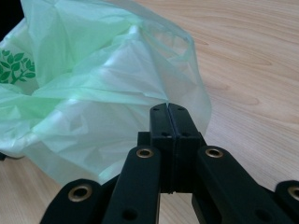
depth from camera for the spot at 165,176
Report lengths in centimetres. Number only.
8.1
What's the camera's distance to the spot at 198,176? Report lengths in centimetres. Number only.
7.6
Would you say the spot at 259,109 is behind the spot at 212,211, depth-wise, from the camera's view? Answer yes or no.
yes
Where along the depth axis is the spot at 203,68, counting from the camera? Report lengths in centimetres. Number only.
30.3
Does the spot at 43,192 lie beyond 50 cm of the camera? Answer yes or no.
no
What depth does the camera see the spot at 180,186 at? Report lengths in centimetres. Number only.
8.2
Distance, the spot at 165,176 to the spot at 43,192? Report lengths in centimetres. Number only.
25.0
